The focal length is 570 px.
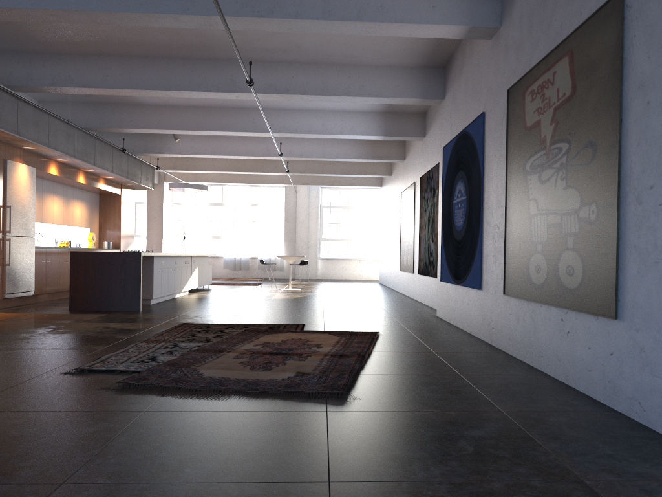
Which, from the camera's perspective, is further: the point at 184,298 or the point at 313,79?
the point at 184,298

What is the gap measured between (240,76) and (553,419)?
7.31 metres

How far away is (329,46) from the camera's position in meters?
8.25

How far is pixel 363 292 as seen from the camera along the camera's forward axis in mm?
15296

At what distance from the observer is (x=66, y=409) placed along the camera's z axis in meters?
3.46

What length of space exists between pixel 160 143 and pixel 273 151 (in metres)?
2.86

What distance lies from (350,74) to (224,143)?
6501 millimetres

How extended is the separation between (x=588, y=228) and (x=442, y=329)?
12.4 ft

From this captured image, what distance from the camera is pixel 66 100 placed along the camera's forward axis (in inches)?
450

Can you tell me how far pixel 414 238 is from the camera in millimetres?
13202

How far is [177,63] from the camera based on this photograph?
29.1 feet

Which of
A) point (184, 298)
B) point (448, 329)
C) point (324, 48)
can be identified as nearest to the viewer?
point (448, 329)

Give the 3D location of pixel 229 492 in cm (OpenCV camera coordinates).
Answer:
(-50, 93, 231)

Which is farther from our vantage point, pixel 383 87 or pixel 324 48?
pixel 383 87

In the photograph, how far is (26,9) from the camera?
596cm

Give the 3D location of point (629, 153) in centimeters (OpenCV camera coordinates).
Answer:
(171, -67, 356)

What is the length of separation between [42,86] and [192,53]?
238 centimetres

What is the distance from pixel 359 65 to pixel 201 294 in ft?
22.5

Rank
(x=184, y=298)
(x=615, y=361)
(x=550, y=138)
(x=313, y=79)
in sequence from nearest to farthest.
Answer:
(x=615, y=361) < (x=550, y=138) < (x=313, y=79) < (x=184, y=298)

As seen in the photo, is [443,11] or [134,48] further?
[134,48]

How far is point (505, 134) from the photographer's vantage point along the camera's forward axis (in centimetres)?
601

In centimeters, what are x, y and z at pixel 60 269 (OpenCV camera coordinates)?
(-587, 17, 1140)

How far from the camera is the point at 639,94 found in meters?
3.46
